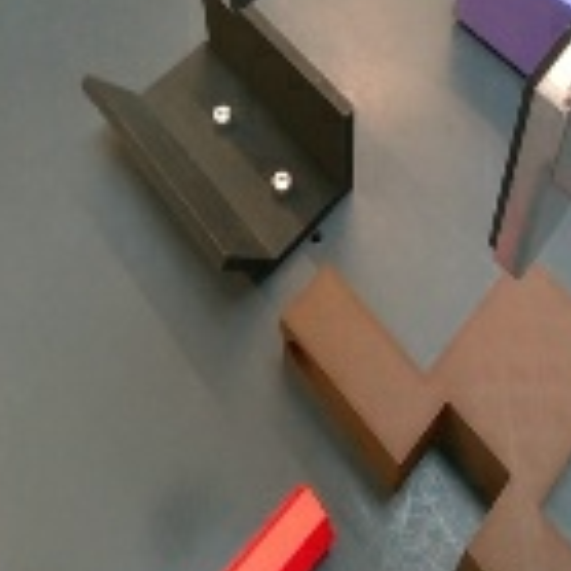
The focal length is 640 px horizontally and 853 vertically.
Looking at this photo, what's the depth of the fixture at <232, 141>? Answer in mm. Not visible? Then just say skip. 359 millimetres
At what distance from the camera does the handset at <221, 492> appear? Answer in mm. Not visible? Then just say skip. skip
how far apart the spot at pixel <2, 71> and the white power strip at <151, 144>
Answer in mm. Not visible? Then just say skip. skip
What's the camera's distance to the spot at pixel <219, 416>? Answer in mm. 305 millimetres
